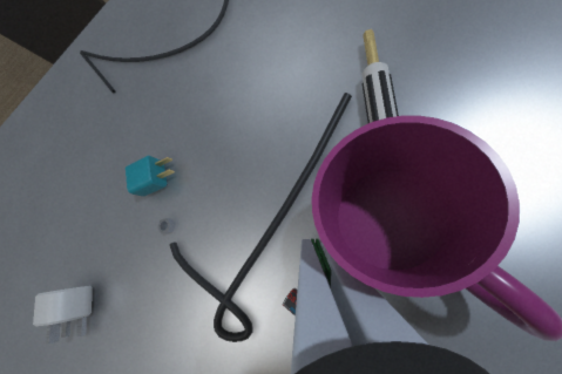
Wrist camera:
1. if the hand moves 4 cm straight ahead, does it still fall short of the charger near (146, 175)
yes
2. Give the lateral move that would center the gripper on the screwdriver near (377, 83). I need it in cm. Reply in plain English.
Laterally, the screwdriver near (377, 83) lies away from the gripper tips by 4.2 cm to the right.
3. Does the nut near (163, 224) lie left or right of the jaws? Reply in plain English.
From the hand's current position, the nut near (163, 224) is to the left.
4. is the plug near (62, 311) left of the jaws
yes
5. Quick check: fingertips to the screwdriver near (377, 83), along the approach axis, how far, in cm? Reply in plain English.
In the pointing direction, the distance still to close between the jaws and the screwdriver near (377, 83) is 2.5 cm.
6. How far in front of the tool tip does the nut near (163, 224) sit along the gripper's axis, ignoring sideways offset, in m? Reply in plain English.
For the fingertips to be even with the nut near (163, 224), the arm must advance 0.058 m.
